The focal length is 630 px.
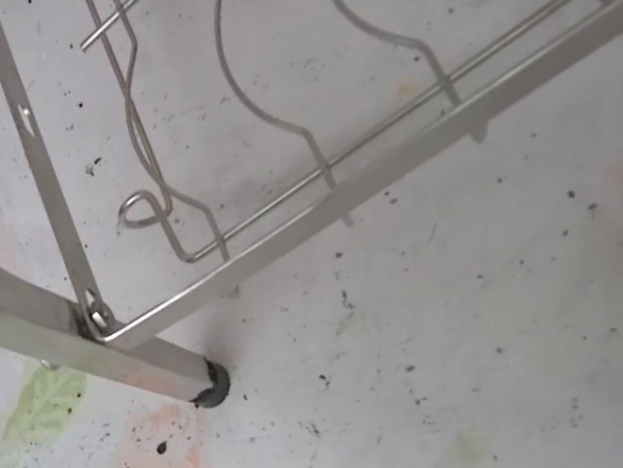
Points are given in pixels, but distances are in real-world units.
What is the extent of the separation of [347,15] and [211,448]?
0.152 meters

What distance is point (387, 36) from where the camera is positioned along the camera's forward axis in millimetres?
252

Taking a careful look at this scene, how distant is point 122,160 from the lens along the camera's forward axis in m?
0.271

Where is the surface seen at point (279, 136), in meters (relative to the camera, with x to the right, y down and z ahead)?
(-0.015, -0.031, 0.253)

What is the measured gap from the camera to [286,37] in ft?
0.867

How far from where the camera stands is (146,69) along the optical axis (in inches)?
11.03

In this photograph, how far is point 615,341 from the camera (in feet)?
0.671

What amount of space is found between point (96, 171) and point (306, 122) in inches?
3.60

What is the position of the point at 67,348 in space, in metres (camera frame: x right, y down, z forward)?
(-0.061, 0.026, 0.150)

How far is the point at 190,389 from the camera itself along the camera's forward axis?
0.689 ft

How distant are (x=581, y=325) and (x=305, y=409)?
8.1 cm

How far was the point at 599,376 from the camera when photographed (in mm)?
202

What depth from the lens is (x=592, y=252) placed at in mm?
214

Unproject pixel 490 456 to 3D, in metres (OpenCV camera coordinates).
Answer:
(0.051, 0.063, 0.201)

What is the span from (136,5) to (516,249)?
183 millimetres

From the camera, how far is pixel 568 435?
0.199 m
